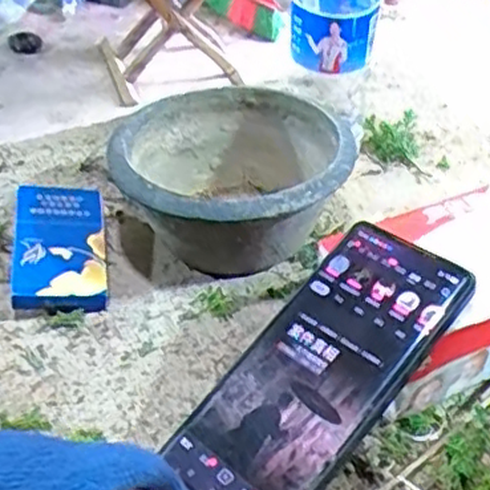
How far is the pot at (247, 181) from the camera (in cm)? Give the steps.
Edges: (105, 155), (356, 155)
Physical size ≈ 16.5 cm
Apparent size = 356 - 105 = 251 px
Focal length ≈ 750 px
Distance = focal length * physical size / apparent size = 750 * 16.5 / 251 = 49.3 cm
